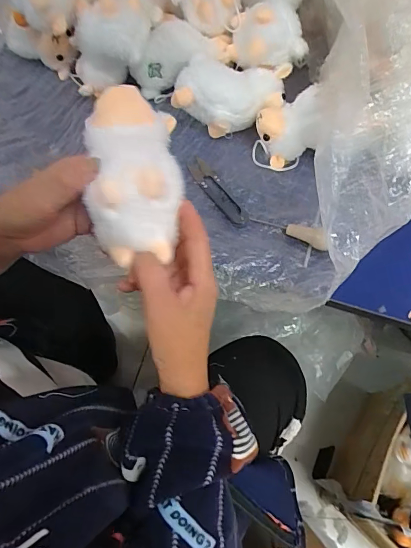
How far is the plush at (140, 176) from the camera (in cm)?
27.9
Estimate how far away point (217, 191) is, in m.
0.418
